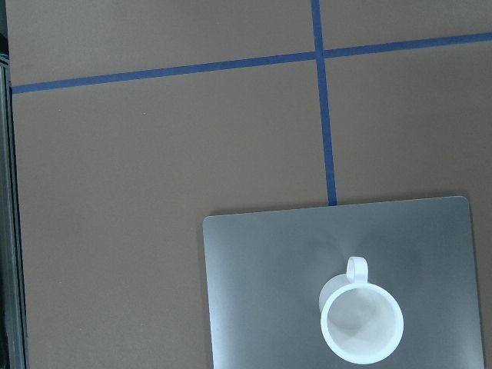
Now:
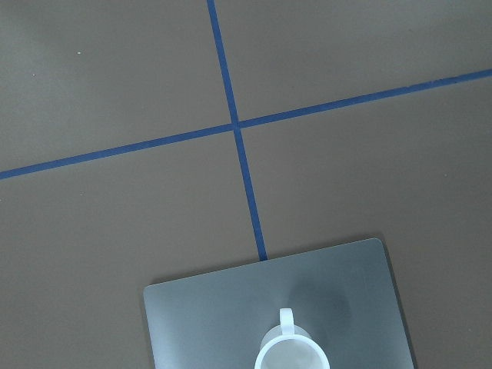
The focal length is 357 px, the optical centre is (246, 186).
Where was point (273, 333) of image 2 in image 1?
[341, 280]
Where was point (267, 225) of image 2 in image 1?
[342, 168]
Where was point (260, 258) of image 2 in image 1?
[329, 203]
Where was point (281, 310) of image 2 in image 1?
[353, 258]
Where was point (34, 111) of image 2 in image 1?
[101, 18]
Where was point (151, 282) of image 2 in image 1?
[211, 213]
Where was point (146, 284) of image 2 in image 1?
[206, 214]
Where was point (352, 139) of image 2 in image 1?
[450, 83]
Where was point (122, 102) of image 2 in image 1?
[196, 16]
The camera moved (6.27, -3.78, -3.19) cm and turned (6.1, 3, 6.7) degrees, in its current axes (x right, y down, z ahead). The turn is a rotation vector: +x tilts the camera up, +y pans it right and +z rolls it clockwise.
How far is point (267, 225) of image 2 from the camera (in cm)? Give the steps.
In image 1: (342, 168)
Lens distortion: small
Without the rotation = (342, 168) rotated by (-6.1, -3, -6.7) degrees = (322, 196)
Parallax in x = 322 - 267 = 55 px
Pixels from centre = 322 - 246 = 76 px
Depth = (focal length · move right - pixels from centre · move ahead) / parallax = (357 · 6.27 - 76 · (-3.19)) / 55 = (2238.39 - (-242.44)) / 55 = 2480.83 / 55 = 45.1 cm
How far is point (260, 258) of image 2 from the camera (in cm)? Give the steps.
In image 1: (329, 203)
Lens distortion: small
Without the rotation = (329, 203) rotated by (-6.1, -3, -6.7) degrees = (314, 232)
Parallax in x = 314 - 260 = 54 px
Pixels from centre = 314 - 246 = 68 px
Depth = (focal length · move right - pixels from centre · move ahead) / parallax = (357 · 6.27 - 68 · (-3.19)) / 54 = (2238.39 - (-216.92)) / 54 = 2455.31 / 54 = 45.5 cm
